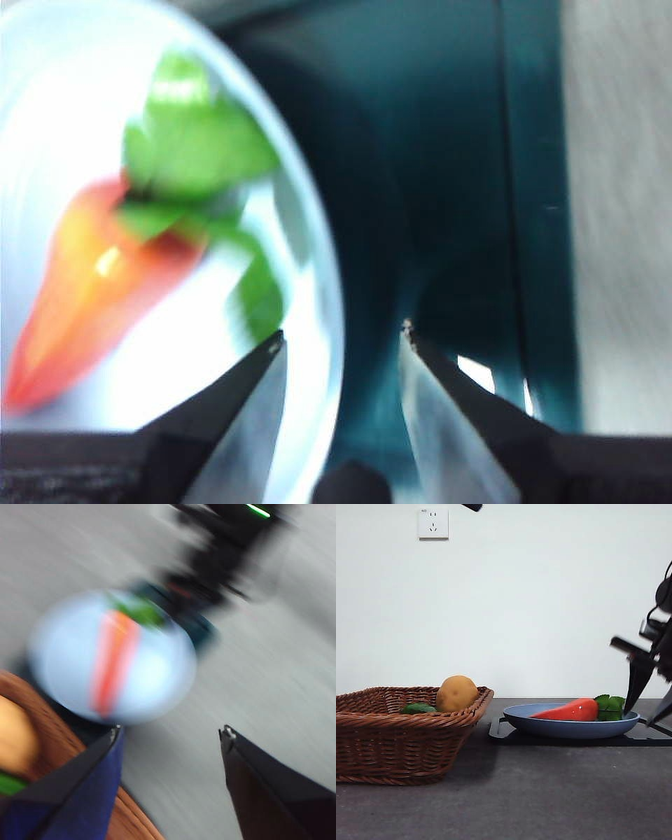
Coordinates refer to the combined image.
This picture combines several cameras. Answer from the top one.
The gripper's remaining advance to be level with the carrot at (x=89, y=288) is 2.0 centimeters.
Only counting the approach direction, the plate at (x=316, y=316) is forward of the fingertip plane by 2.5 centimeters.
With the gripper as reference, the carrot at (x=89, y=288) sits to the left.
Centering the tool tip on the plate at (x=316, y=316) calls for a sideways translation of 1.0 centimeters to the left.
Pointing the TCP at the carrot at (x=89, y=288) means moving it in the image up.
